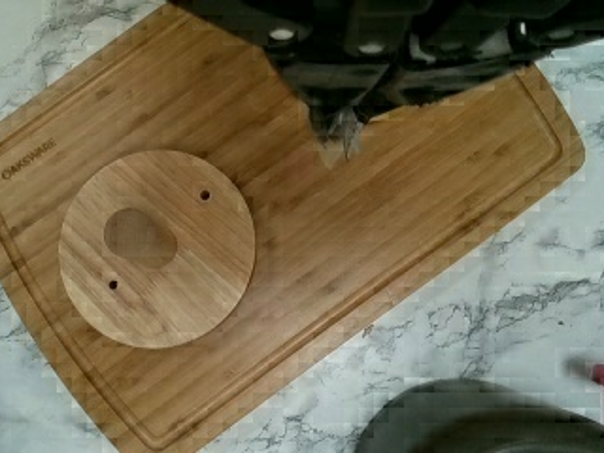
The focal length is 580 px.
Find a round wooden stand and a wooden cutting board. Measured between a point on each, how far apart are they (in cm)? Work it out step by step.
Round wooden stand: at (155, 250), depth ≈ 36.0 cm
Wooden cutting board: at (414, 218), depth ≈ 42.1 cm
Difference across the image ≈ 17.9 cm
Depth difference = 42.1 − 36.0 = 6.1 cm
Straight-line distance = √(difference across the image² + depth difference²) = √(17.9² + 6.1²) = 18.9 cm
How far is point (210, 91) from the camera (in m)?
0.453
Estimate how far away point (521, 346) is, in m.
0.417
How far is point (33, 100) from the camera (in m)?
0.469
